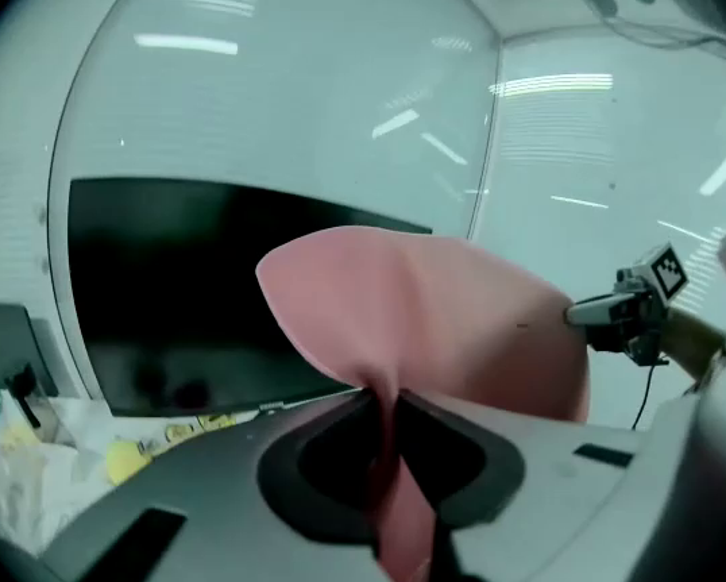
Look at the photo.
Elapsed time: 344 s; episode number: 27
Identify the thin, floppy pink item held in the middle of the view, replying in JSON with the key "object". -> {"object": "pink cloth-like sheet"}
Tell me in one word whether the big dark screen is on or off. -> Off
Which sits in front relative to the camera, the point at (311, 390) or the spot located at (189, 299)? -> the spot located at (189, 299)
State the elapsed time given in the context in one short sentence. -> The elapsed time is 344 s.
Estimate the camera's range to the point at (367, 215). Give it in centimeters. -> 32.7 cm
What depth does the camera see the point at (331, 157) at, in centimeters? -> 41.7 cm
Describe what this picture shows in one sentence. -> A gripper with black fingertips pinches a floppy pink sheet in front of a large dark screen and pale glossy walls, with another gripper device bearing a black-and-white marker at the right.
